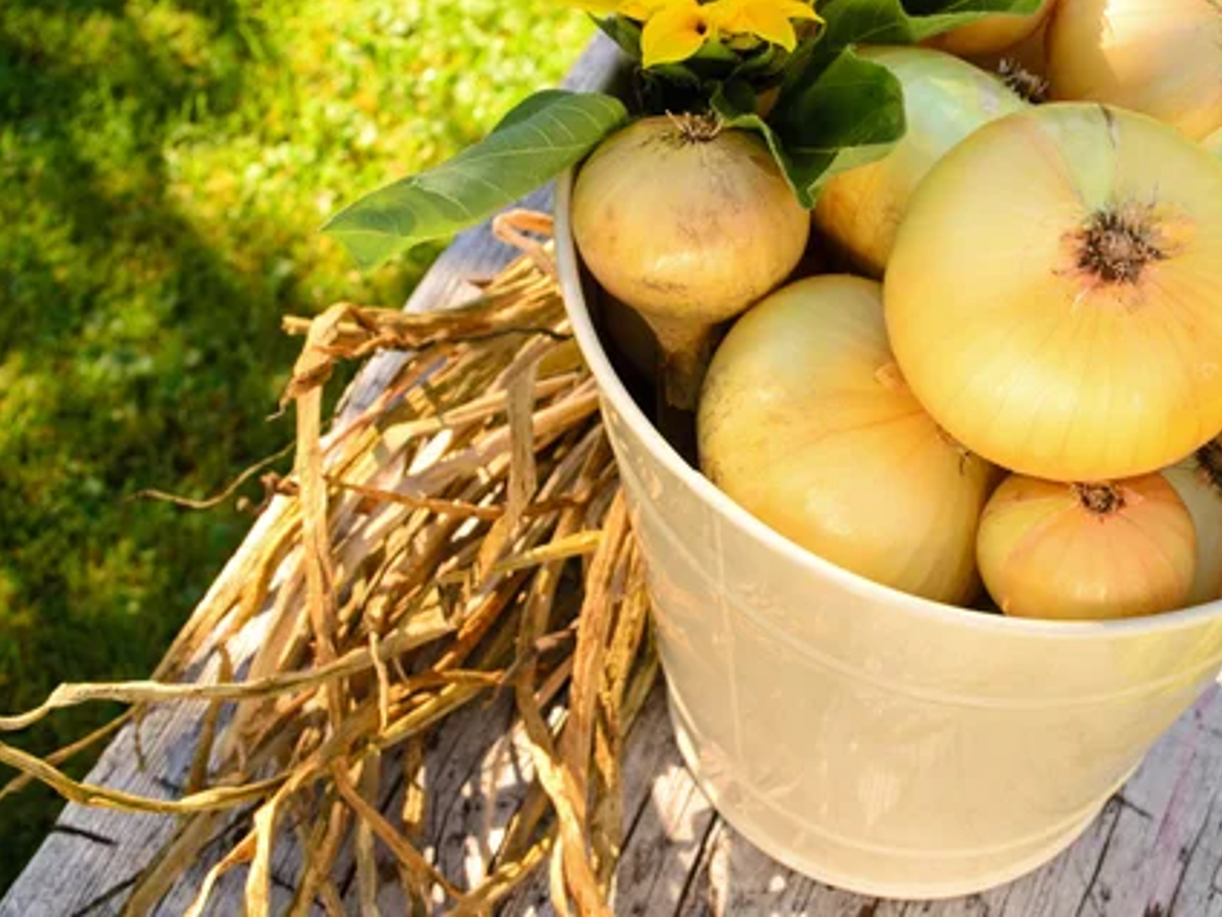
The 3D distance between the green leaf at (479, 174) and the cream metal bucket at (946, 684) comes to 17.1 cm.
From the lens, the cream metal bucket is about 62.1 cm away.
